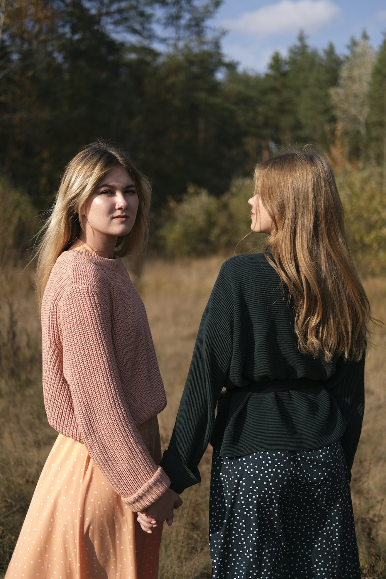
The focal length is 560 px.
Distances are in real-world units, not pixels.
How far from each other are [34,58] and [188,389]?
15.7 metres

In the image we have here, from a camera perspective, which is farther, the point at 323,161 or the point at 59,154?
the point at 59,154

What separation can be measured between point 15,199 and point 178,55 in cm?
2175

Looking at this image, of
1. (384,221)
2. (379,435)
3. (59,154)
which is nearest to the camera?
(379,435)

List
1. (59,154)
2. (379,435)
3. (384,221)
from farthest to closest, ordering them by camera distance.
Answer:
(59,154), (384,221), (379,435)

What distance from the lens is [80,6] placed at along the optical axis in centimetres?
2047

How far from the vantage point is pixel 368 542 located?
8.55ft

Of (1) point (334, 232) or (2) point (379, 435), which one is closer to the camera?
(1) point (334, 232)

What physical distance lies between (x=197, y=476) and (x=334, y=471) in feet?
1.40

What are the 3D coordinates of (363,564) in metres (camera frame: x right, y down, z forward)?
(0.80, 1.30, 2.64)

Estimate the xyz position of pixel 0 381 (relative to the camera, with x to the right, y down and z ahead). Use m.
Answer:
(-1.76, 0.85, 5.12)

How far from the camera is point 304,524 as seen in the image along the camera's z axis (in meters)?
1.77

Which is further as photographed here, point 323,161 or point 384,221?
point 384,221

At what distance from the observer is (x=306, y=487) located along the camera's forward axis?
5.64ft

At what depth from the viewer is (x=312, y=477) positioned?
170 cm

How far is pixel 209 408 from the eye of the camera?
1716 mm

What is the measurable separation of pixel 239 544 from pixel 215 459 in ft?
0.84

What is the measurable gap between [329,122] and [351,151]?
3.60 m

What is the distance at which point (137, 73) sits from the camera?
23656 millimetres

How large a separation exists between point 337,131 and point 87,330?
27.2 m

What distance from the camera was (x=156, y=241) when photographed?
19.2 metres

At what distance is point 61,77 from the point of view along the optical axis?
1988 centimetres

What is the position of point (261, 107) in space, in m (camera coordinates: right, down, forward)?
(4.47, -11.85, 36.47)
